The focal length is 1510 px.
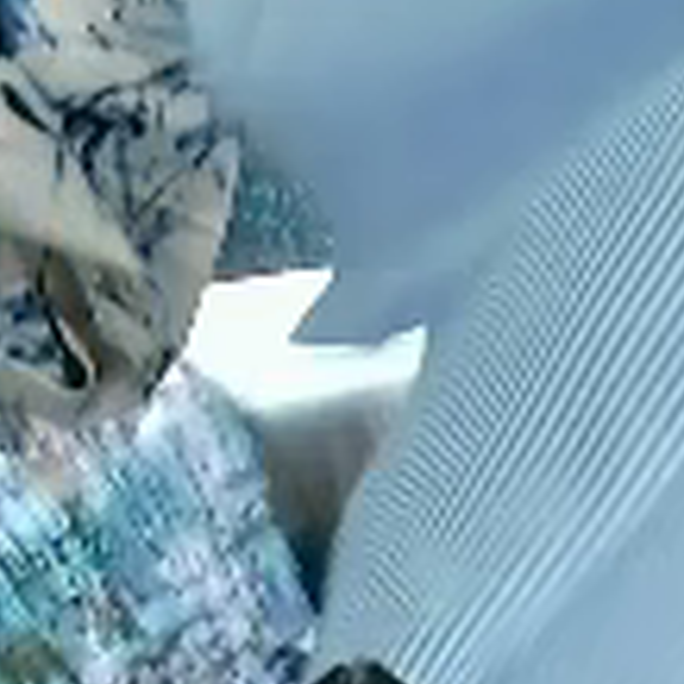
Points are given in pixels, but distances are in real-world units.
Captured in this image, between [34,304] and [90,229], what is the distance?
0.036 m

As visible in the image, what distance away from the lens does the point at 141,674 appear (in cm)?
54.9

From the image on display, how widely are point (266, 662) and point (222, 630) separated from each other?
2.0 cm

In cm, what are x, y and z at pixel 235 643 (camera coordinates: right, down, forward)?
(-4.0, 11.3, 55.7)

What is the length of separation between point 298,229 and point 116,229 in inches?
3.38

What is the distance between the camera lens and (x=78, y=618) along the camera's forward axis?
550 mm

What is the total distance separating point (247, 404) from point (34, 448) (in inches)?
3.34

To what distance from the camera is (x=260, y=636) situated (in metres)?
0.559

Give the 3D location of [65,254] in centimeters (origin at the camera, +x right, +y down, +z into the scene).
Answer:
(-10.3, -3.3, 56.7)

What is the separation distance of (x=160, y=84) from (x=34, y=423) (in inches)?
5.71

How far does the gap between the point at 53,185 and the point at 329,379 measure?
5.23 inches

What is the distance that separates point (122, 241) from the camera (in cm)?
57.3

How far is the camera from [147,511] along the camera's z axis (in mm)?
566

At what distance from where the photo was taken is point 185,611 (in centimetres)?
55.8

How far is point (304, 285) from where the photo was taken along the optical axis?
61.8 centimetres

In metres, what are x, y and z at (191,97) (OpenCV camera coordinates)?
(-0.060, -0.097, 0.614)

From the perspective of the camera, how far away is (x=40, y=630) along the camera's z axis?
0.546 meters

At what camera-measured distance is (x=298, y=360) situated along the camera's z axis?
605 mm
